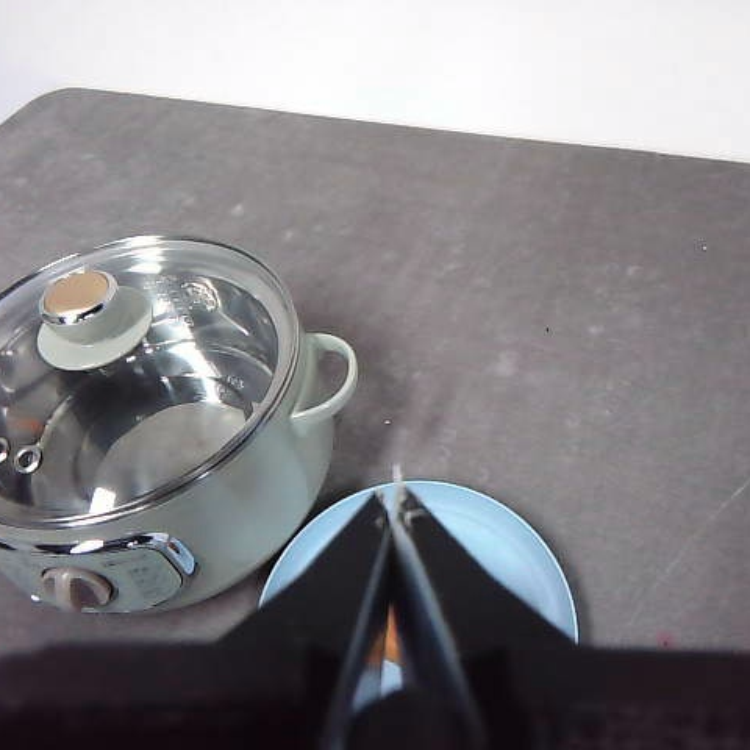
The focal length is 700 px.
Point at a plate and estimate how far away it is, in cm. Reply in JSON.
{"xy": [507, 547], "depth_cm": 47.8}
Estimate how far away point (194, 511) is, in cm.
39.9
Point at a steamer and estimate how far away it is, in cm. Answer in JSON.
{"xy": [196, 517], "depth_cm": 40.2}
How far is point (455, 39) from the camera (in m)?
0.766
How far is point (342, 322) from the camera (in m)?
0.649
